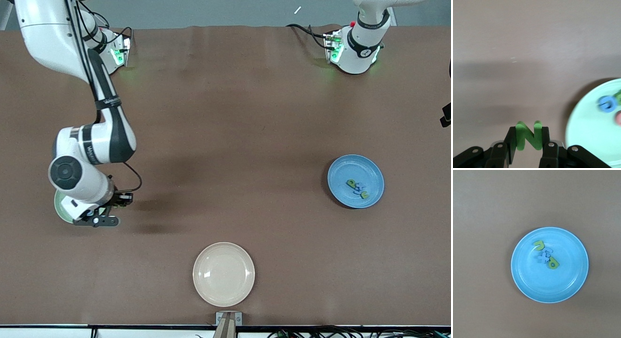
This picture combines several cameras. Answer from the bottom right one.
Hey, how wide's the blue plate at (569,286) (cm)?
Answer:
20.0 cm
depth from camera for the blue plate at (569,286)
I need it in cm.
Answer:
59.2 cm
